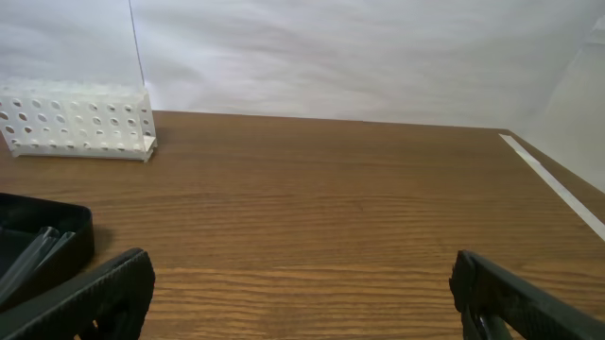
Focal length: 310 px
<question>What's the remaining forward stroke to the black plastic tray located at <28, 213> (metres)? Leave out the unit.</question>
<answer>0.179</answer>
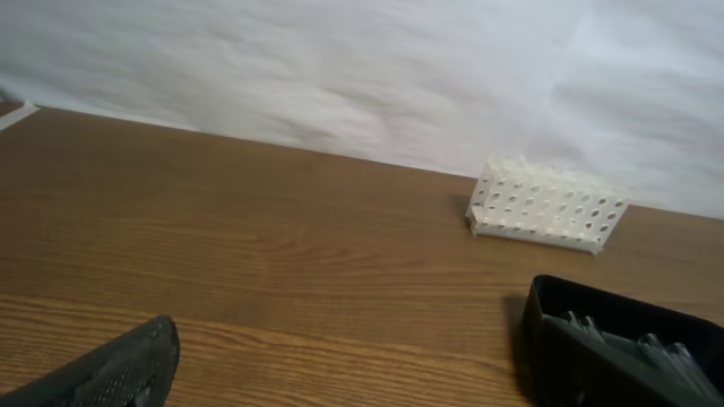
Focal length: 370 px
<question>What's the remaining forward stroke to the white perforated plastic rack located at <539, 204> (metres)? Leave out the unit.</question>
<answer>0.358</answer>
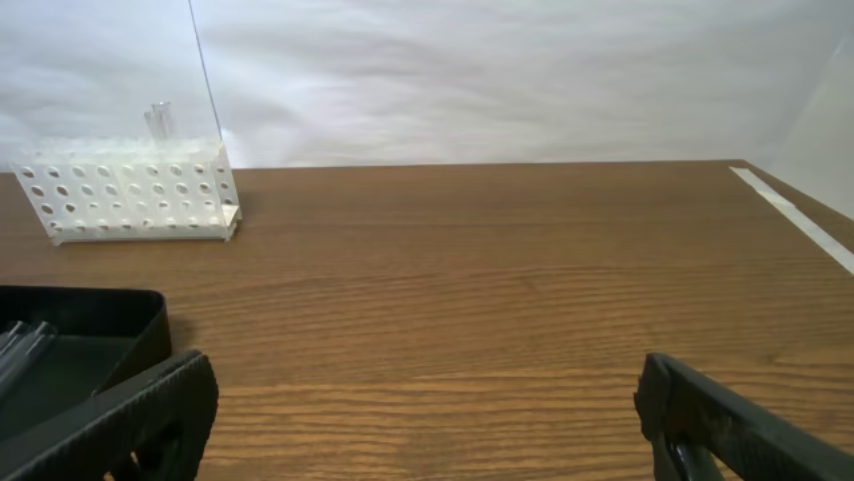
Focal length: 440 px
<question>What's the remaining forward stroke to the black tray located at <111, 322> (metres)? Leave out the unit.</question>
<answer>0.185</answer>
